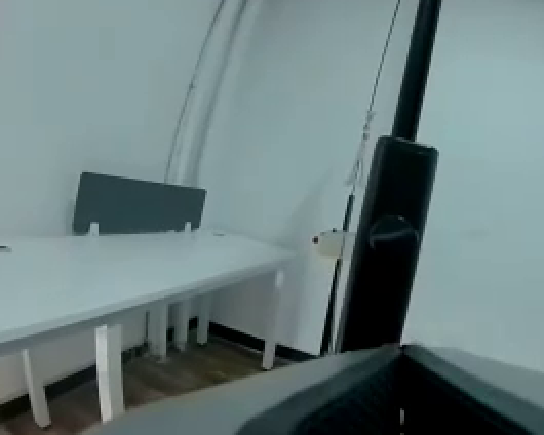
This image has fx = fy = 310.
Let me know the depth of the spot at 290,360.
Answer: 80.3 in
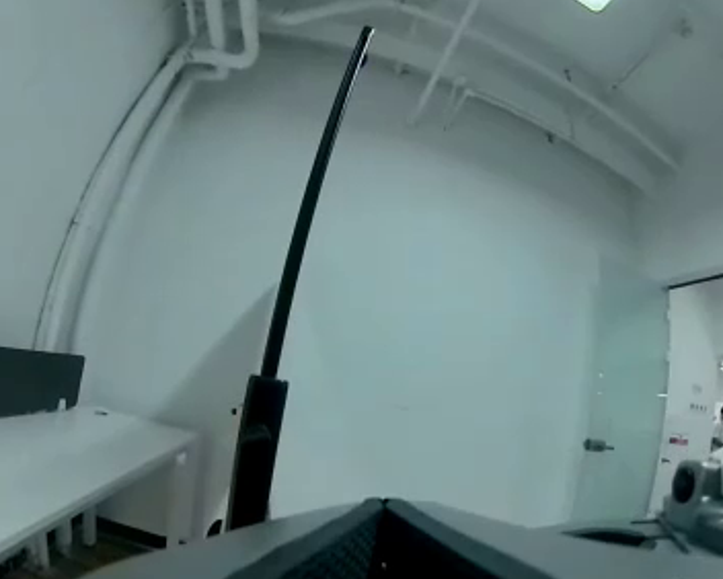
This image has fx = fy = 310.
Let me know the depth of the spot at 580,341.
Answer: 76.4 in
